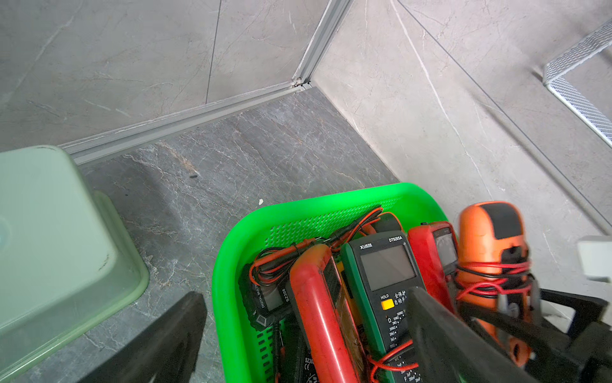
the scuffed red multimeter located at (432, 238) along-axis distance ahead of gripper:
17 centimetres
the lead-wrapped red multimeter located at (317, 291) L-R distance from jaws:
right by 1 centimetre
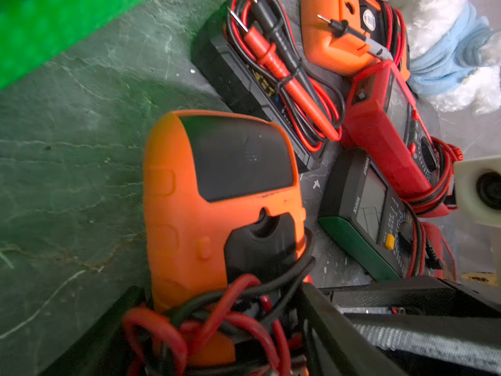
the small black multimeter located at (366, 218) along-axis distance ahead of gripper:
8 centimetres
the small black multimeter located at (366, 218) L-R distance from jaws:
right by 12 centimetres
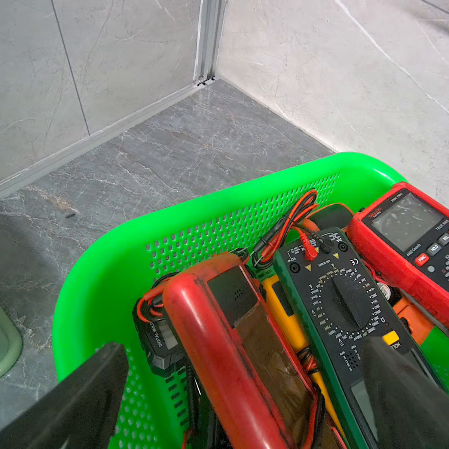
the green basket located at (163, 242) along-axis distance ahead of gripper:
12 centimetres
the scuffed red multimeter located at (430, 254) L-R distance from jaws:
right by 17 centimetres
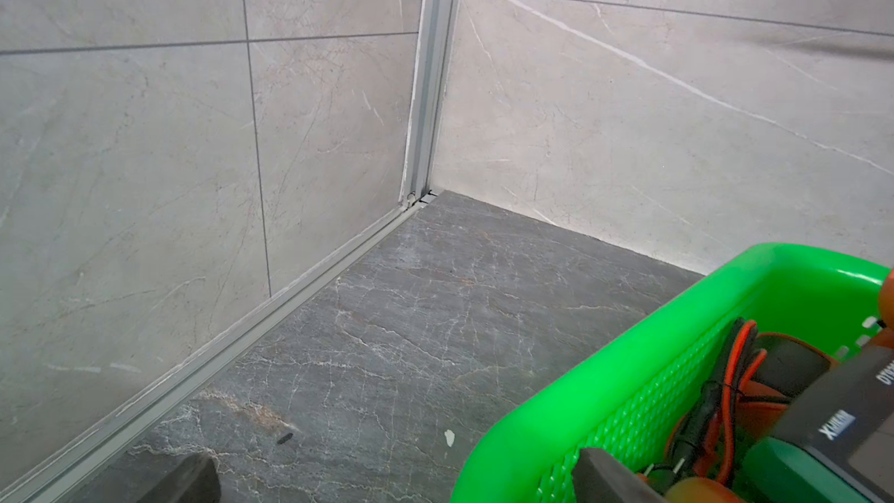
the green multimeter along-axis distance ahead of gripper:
2 centimetres
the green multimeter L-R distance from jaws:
right by 15 centimetres
